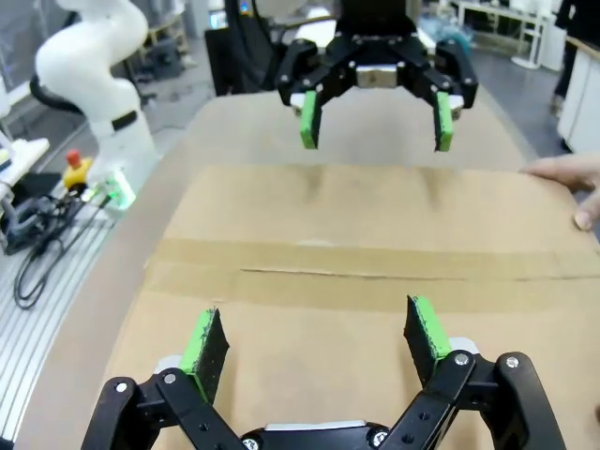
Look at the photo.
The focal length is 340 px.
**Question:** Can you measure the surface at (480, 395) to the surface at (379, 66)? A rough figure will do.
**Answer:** About 0.22 meters, straight-line.

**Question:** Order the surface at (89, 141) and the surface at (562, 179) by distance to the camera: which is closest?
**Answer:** The surface at (562, 179) sits closer.

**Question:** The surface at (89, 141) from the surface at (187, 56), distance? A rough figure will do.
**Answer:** Best guess: 1.90 meters.

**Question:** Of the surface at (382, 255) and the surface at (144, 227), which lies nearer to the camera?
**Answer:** the surface at (382, 255)

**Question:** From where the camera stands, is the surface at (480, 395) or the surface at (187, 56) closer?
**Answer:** The closer one is the surface at (480, 395).

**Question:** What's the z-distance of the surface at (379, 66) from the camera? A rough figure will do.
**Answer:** 0.23 meters or so.

